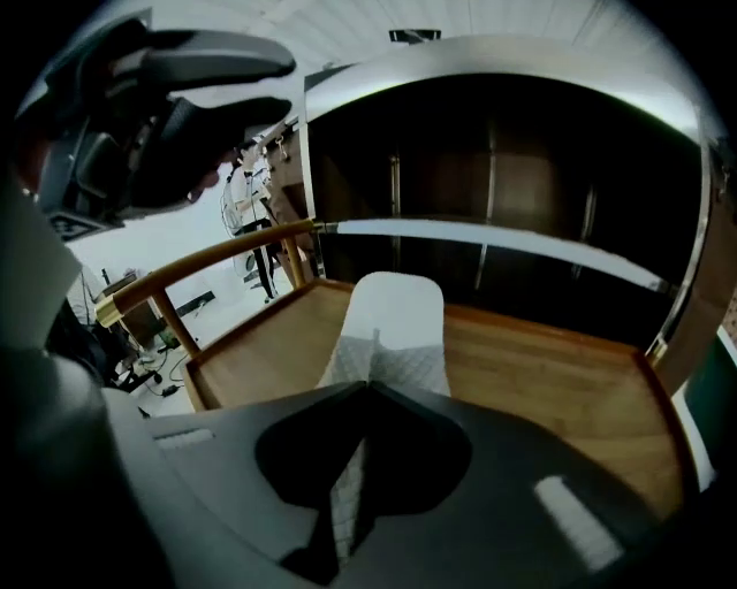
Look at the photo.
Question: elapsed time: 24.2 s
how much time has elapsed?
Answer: 24.2 seconds have elapsed.

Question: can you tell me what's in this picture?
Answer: a fisheye view of a dark gripper over a wooden surface with a rail, with a white rounded object in the middle, a big dark metal-edged opening behind it and a person in the background.

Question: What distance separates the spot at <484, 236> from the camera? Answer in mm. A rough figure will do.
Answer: 229 mm

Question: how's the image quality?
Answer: a bit soft, with fisheye distortion and dark corners

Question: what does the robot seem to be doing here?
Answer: maybe handling a whitish object on a wooden surface

